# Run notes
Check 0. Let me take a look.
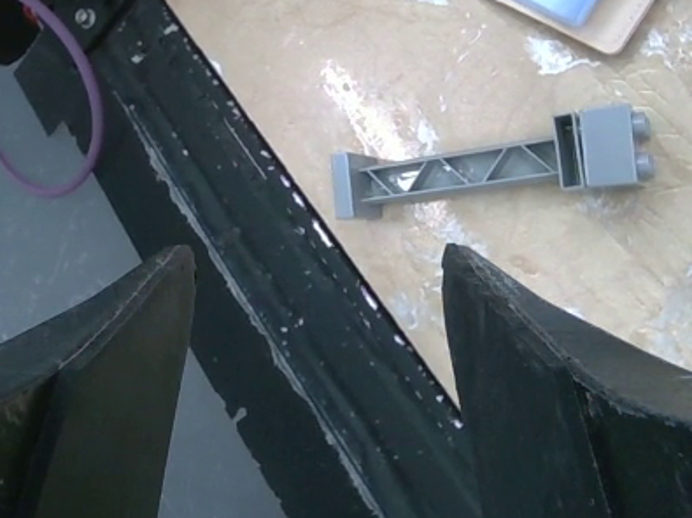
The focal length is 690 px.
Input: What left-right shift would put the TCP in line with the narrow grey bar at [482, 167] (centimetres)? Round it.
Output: 7 cm right to line up with the narrow grey bar at [482, 167].
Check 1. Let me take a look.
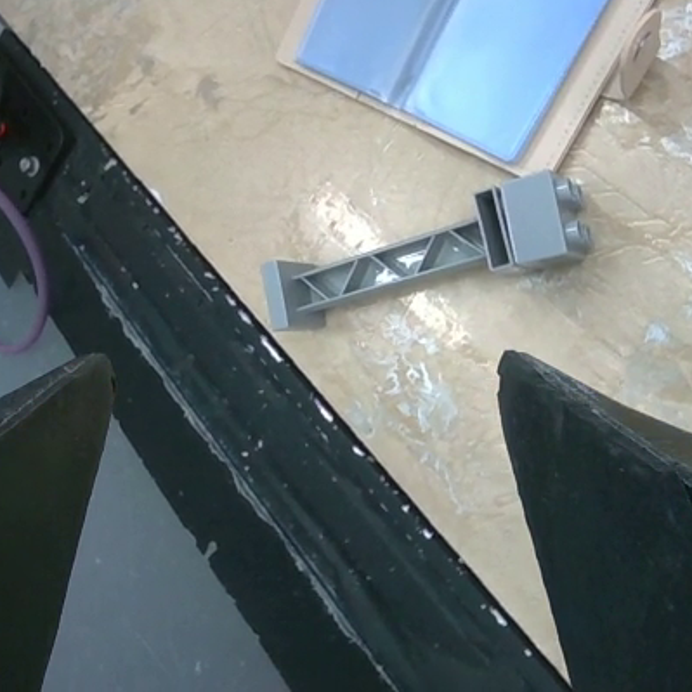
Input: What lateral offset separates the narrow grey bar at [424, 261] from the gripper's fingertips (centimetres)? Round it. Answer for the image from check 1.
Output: I'd say 5 cm right.
